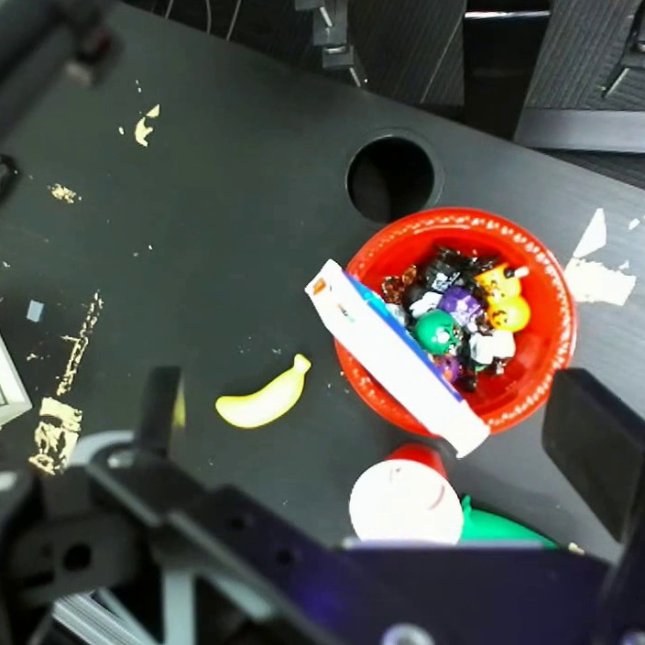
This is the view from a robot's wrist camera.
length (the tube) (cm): 17.3
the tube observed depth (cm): 49.9
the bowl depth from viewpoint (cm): 50.5
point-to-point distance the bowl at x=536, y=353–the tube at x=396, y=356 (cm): 10.7
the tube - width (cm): 4.1
